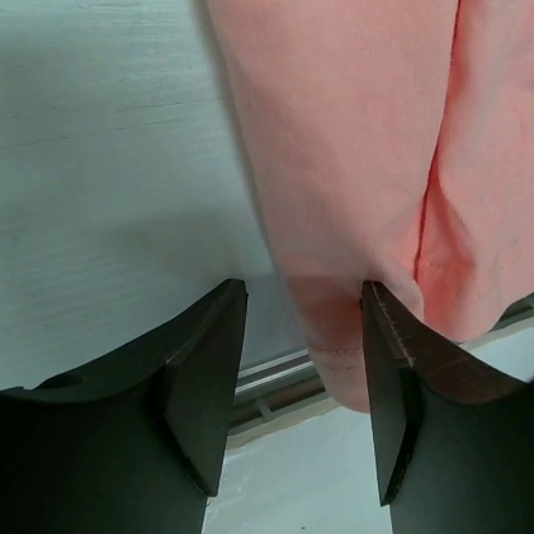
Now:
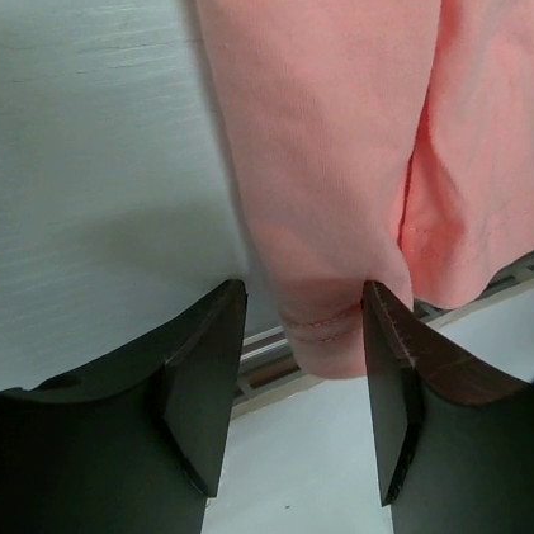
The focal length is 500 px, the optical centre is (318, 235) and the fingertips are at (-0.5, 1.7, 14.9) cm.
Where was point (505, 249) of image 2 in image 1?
[518, 282]
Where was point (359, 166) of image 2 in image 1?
[372, 208]
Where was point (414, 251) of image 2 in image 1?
[429, 284]
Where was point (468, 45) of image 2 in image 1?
[476, 96]
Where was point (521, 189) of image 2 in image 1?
out of view
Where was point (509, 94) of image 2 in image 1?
[520, 137]
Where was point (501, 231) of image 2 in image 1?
[514, 265]
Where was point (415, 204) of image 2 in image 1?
[429, 242]
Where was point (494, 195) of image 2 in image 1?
[505, 232]
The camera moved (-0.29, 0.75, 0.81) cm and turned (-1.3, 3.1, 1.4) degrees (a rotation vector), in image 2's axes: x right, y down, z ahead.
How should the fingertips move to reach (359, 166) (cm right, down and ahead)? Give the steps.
Same point in image 1: (372, 208)
Lens distortion: small
Corrected for the turn = (372, 208) rotated by (1.3, -3.1, -1.4) degrees = (344, 196)
Parallax in y = 196 - 166 = 30 px
Pixels from centre = 196 - 235 = -39 px
Depth = (focal length · move down - pixels from centre · move ahead) / parallax = (500 · 0.75 - (-39) · 0.81) / 30 = (375 - (-31.59)) / 30 = 406.59 / 30 = 13.6 cm
Right of the camera = (x - centre x) · depth / focal length = (359 - 318) · 13.6 / 500 = 1.1 cm
Down from the camera = (y - centre y) · depth / focal length = (166 - 235) · 13.6 / 500 = -1.9 cm
Offset = (right, down, depth) - fingertips = (1.1, -1.9, 13.6) - (-0.5, 1.7, 14.9) = (1.6, -3.6, -1.3) cm
Would closing now pinch that exact spot? no
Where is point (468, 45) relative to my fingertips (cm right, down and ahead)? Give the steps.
Same point in image 1: (476, 96)
Lens distortion: small
Corrected for the turn = (476, 96) rotated by (1.3, -3.1, -1.4) degrees = (444, 82)
Parallax in y = 82 - 45 = 37 px
Pixels from centre = 82 - 235 = -153 px
Depth = (focal length · move down - pixels from centre · move ahead) / parallax = (500 · 0.75 - (-153) · 0.81) / 37 = (375 - (-123.93)) / 37 = 498.93 / 37 = 13.5 cm
Right of the camera = (x - centre x) · depth / focal length = (468 - 318) · 13.5 / 500 = 4.0 cm
Down from the camera = (y - centre y) · depth / focal length = (45 - 235) · 13.5 / 500 = -5.1 cm
Offset = (right, down, depth) - fingertips = (4.0, -5.1, 13.5) - (-0.5, 1.7, 14.9) = (4.5, -6.8, -1.4) cm
Would closing now pinch that exact spot? no
